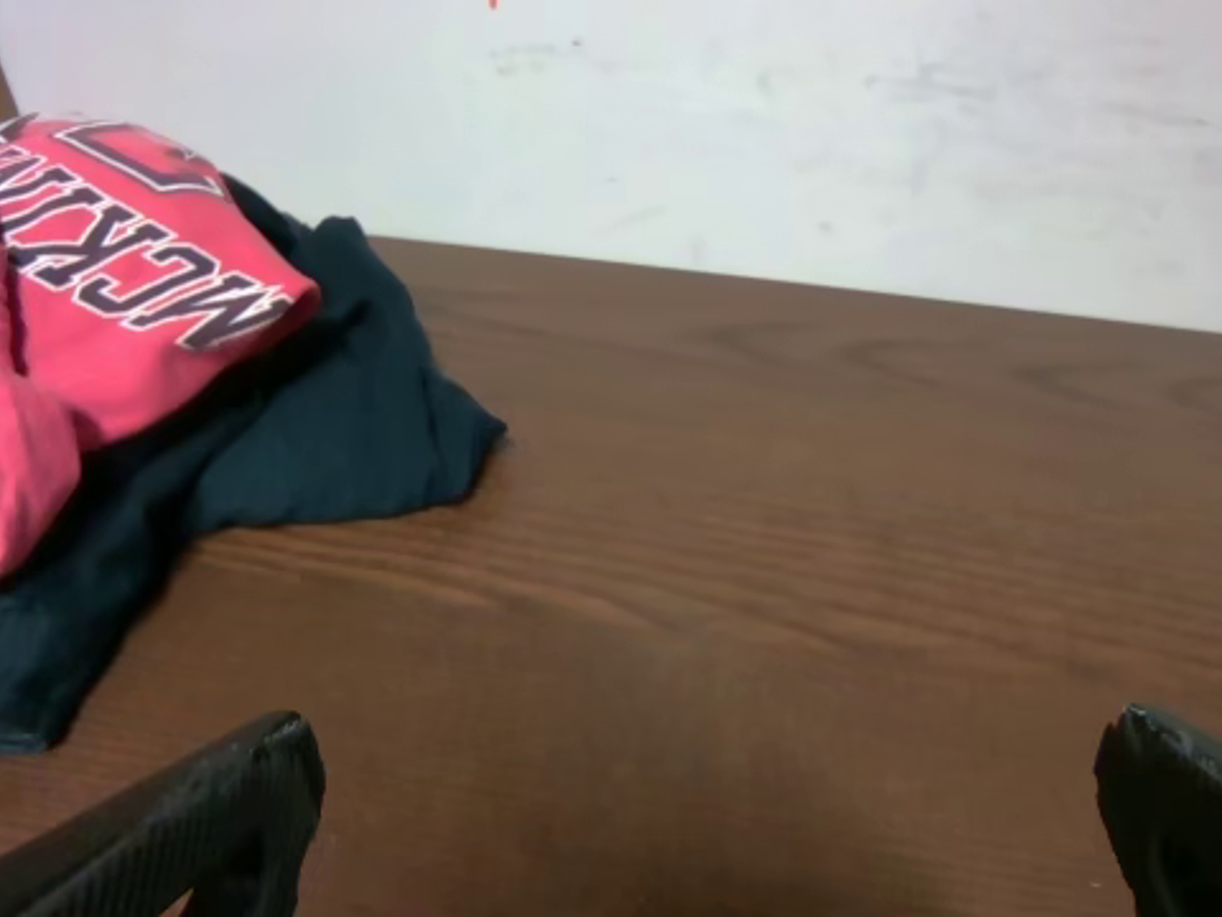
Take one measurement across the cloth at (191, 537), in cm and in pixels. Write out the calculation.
Actual span ≈ 25.6 cm
Edges: (22, 751), (396, 280)
Span in pixels = sqrt((396 - 22)^2 + (751 - 280)^2) = 601 px
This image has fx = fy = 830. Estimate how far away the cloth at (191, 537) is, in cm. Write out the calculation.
Distance from the camera = focal length * actual span / span in pixels = 830 * 25.6 / 601 = 35.4 cm
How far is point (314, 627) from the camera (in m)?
0.31
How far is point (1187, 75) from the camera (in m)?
0.51
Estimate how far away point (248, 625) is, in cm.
30.5
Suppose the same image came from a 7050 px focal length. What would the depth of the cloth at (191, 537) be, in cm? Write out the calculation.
Distance from the camera = focal length * actual span / span in pixels = 7050 * 25.6 / 601 = 300.3 cm
